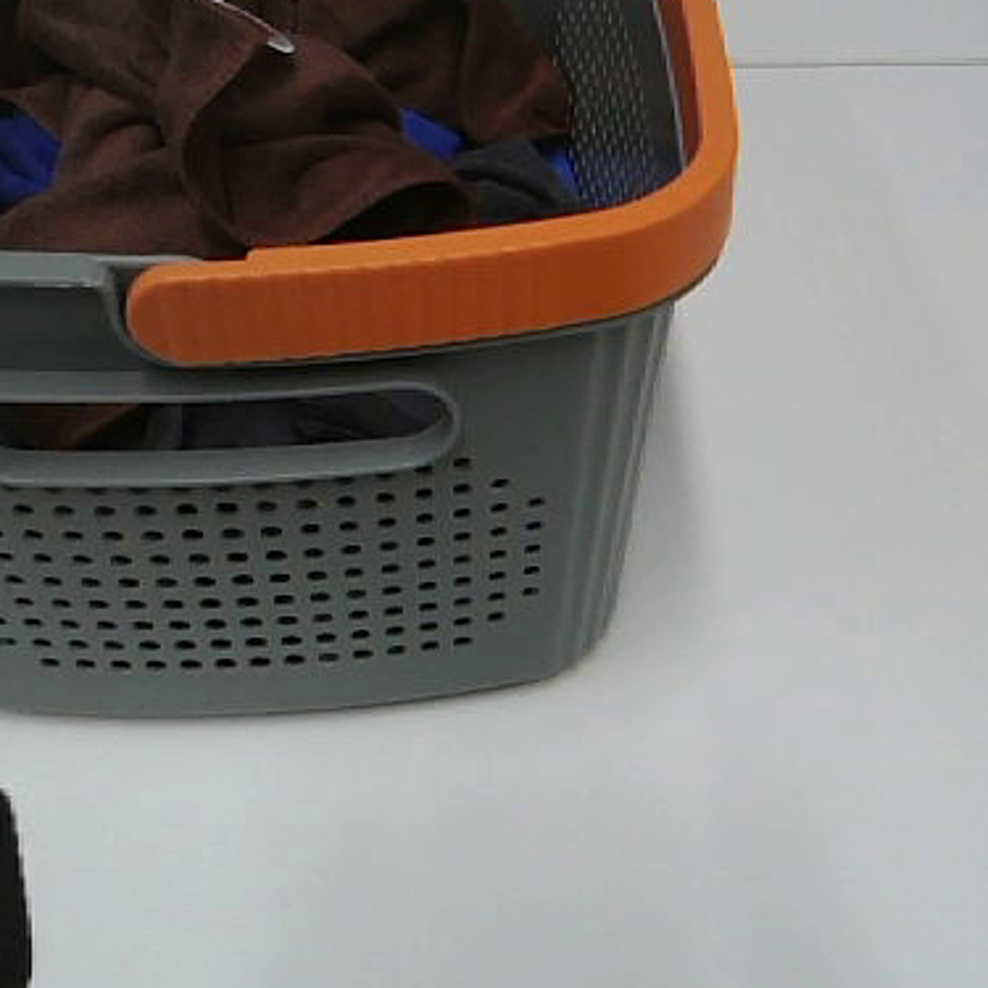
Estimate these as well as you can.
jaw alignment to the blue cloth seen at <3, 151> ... Left 18 cm; up 3 cm
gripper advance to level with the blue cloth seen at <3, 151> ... 38 cm
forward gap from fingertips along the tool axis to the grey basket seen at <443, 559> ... 24 cm
